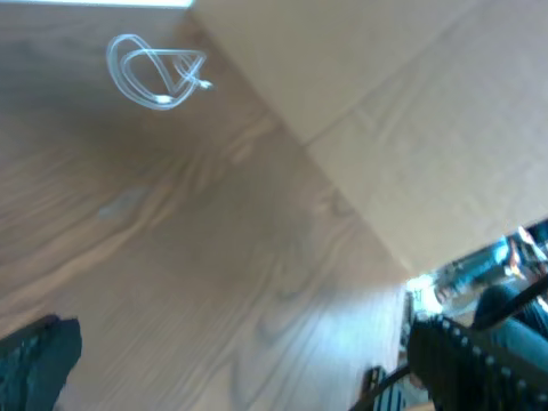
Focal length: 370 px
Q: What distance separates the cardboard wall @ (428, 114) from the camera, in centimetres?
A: 75 centimetres
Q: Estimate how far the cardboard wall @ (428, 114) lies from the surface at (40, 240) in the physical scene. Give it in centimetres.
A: 70 centimetres
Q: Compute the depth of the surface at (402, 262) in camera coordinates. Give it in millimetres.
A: 910 millimetres
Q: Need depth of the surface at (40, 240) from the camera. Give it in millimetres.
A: 337 millimetres
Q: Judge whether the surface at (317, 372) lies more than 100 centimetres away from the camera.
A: No
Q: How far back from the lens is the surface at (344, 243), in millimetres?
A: 764 millimetres
